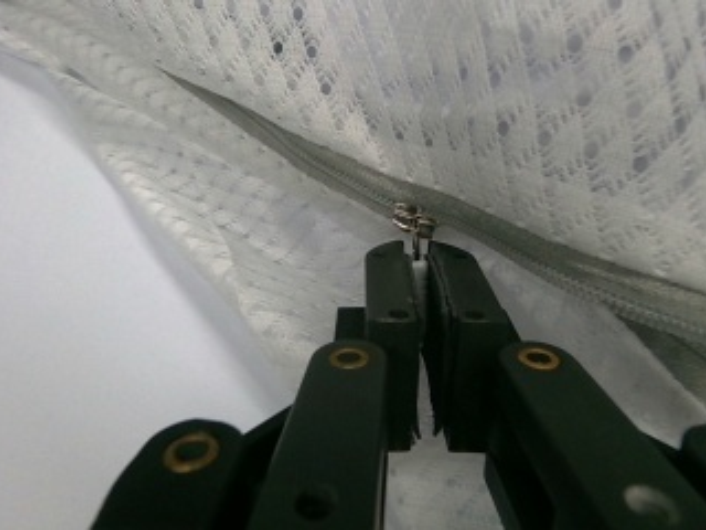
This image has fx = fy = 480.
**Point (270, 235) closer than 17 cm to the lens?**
Yes.

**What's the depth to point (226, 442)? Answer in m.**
0.059 m.

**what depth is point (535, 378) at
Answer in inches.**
2.6 in.

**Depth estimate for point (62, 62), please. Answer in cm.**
16.0 cm.

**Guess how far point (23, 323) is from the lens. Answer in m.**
0.145 m.

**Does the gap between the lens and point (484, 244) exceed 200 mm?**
No.

